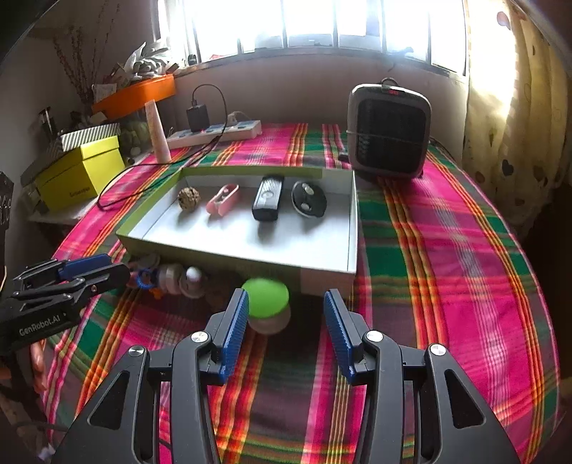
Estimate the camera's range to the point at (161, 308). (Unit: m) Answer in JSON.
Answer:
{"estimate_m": 0.168}
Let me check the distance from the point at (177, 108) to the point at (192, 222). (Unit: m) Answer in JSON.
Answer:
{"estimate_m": 0.596}
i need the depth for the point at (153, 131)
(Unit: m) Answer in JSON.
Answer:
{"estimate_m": 0.358}
